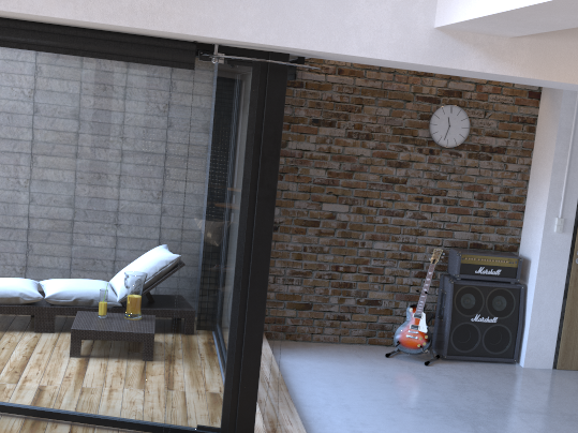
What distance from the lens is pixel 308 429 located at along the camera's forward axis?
19.6 feet

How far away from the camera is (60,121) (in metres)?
5.08

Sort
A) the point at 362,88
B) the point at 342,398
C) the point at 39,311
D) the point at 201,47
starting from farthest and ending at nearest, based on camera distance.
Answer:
the point at 362,88, the point at 342,398, the point at 39,311, the point at 201,47

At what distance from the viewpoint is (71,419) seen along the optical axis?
5.22 meters

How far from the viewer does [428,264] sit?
27.2 ft

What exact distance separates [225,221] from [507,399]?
10.3 feet

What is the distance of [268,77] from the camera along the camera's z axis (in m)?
4.83

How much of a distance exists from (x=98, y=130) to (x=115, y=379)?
1.33 meters

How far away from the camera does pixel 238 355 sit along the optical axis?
501 cm

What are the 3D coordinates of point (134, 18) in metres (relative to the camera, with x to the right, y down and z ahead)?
(-0.65, -0.84, 4.23)

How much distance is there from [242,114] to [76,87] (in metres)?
0.87

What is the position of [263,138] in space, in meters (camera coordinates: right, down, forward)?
(-0.13, -0.39, 4.87)

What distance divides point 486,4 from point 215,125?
5.69 ft

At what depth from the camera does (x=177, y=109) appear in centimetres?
497

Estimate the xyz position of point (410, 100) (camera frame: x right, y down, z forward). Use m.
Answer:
(1.03, -0.98, 8.08)

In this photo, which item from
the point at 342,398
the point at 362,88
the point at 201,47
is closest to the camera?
the point at 201,47

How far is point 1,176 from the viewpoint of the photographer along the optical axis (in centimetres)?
516

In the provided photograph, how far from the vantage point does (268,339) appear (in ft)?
26.8

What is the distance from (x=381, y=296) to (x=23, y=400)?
12.3 feet

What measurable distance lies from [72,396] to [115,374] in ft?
0.90

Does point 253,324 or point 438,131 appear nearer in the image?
point 253,324

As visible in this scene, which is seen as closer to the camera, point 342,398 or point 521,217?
point 342,398

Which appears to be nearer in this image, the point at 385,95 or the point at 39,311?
the point at 39,311
